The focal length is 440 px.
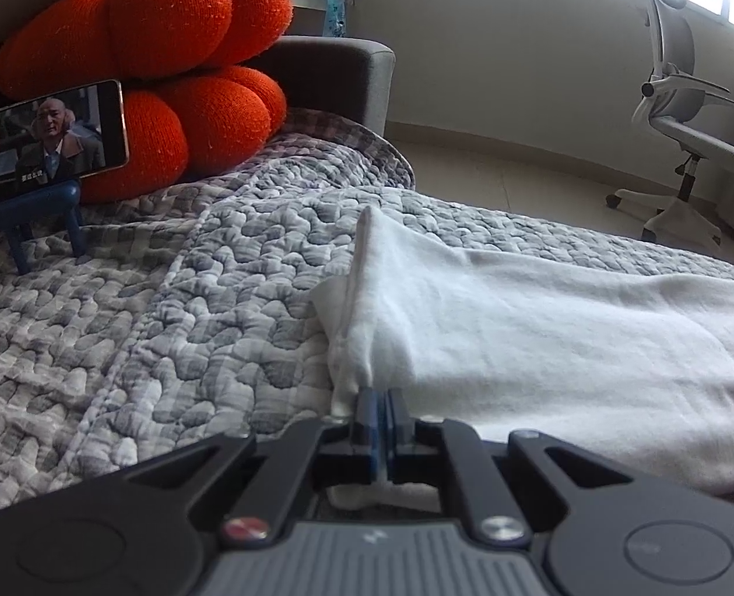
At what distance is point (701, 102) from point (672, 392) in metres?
1.970

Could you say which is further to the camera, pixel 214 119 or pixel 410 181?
pixel 410 181

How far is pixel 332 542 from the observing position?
55 mm

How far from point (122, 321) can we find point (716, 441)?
327mm

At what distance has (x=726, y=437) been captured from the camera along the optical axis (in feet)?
0.489

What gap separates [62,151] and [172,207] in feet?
0.381

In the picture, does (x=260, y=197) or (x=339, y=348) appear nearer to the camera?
(x=339, y=348)

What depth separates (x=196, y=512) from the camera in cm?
6.2

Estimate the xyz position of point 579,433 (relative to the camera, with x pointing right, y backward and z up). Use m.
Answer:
(0.085, -0.153, -0.054)

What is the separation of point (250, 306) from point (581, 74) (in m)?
2.125

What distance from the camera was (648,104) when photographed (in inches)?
48.66

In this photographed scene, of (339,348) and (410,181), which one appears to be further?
(410,181)

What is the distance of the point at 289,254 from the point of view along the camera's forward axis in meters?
0.278

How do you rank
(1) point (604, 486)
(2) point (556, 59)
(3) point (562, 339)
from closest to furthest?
(1) point (604, 486) → (3) point (562, 339) → (2) point (556, 59)

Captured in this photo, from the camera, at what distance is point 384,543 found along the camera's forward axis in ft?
0.179

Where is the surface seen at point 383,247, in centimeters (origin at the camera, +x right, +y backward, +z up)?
(0.9, -22.9, 2.7)

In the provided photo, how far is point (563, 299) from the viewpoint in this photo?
0.793 ft

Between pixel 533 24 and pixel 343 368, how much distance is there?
6.933 ft

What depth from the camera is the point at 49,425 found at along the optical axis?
0.540 feet

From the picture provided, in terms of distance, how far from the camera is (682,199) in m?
1.443

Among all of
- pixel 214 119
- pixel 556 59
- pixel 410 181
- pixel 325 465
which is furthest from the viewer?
pixel 556 59

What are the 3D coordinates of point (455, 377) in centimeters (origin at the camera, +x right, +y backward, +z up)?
(3.7, -17.9, -3.4)

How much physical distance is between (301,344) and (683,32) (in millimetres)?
2063
